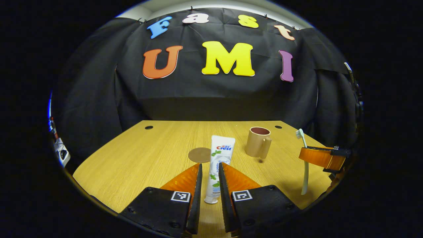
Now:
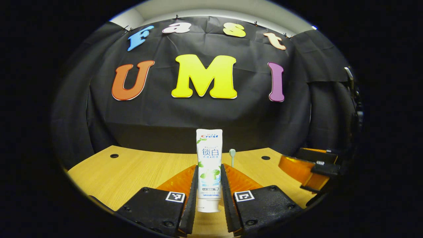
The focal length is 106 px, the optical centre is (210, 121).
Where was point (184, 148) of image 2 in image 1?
[211, 115]
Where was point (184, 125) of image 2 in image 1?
[213, 95]
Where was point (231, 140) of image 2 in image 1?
[250, 109]
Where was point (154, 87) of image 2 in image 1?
[186, 66]
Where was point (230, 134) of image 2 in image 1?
[250, 103]
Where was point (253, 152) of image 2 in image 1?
[268, 122]
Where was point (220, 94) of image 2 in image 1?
[241, 72]
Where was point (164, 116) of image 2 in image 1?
[196, 89]
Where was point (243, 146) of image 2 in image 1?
[260, 116]
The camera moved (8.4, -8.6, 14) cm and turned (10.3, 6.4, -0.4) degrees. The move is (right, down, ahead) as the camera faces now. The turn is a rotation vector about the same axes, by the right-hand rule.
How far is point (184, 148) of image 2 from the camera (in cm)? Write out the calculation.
In image 1: (211, 115)
Lens distortion: too large to triangulate
Depth ≈ 57.2 cm
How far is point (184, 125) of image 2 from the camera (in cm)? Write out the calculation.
In image 1: (213, 95)
Lens distortion: too large to triangulate
Depth ≈ 54.3 cm
